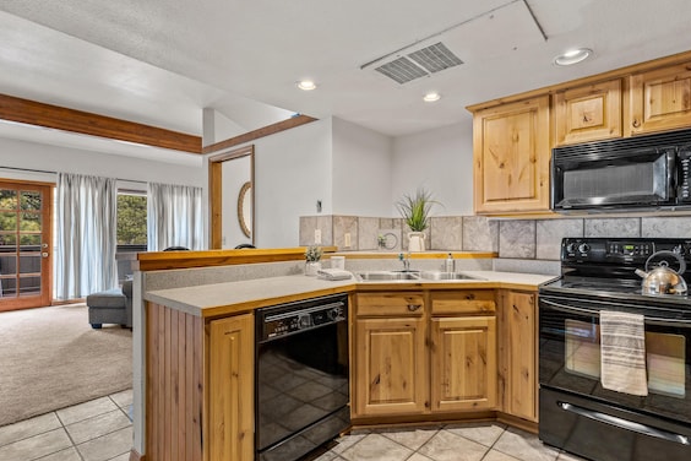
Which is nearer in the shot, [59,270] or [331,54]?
[331,54]

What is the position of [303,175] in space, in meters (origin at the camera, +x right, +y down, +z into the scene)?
(-0.38, -0.49, 3.32)

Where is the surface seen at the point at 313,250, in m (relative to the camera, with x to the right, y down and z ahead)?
(-0.22, 0.14, 2.57)

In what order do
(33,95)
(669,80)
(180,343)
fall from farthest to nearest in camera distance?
(33,95) > (669,80) > (180,343)

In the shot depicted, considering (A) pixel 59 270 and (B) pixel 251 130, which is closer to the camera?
(B) pixel 251 130

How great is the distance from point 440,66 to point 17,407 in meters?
3.52

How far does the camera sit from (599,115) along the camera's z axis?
2.12m

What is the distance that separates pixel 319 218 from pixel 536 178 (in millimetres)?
1719

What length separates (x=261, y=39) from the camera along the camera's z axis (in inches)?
74.2

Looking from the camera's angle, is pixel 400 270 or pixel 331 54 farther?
pixel 400 270

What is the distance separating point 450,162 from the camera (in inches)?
127

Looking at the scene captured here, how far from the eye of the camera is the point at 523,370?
6.83 ft

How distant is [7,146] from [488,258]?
6896 mm

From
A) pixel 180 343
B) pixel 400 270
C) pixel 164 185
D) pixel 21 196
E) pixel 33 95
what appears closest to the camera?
pixel 180 343

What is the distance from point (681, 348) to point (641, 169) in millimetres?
957

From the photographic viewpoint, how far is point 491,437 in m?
2.07

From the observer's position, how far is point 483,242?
296 centimetres

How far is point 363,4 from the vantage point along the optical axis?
157cm

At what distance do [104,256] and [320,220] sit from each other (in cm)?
501

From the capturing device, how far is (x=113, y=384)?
9.57 ft

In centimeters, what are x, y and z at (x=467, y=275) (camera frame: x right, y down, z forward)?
(90, 33, 262)

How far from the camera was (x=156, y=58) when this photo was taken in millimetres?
2064

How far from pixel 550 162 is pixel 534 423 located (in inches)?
62.9
